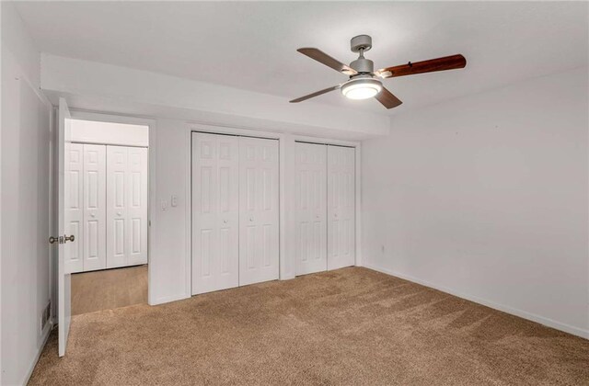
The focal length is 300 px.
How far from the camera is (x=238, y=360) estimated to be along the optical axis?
224cm

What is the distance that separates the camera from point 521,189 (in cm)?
303

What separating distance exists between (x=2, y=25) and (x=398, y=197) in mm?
4197

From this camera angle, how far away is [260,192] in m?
4.10

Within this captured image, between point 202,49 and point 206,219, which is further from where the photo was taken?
point 206,219

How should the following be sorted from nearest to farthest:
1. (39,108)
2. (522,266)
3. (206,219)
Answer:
(39,108) < (522,266) < (206,219)

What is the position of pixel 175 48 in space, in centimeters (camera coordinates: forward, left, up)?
(234, 91, 111)

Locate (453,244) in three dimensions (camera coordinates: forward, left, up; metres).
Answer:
(3.65, -1.90, -0.61)

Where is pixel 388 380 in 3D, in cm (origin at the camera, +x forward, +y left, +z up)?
(202, -63, -124)

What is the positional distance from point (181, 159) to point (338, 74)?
1939mm

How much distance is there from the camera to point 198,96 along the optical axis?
305cm

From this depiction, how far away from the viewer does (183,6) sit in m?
1.81

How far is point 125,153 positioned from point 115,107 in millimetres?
2144

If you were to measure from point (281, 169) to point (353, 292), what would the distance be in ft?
6.07

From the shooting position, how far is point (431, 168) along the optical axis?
3908 millimetres

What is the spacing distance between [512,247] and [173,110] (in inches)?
146

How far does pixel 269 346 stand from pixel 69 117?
258 centimetres

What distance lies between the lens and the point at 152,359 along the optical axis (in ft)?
7.38

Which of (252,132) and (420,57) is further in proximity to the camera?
(252,132)

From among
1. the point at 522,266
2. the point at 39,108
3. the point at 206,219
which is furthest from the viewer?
the point at 206,219

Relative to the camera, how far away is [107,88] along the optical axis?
8.66ft

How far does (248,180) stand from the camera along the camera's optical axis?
157 inches

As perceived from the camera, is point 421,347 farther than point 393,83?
No
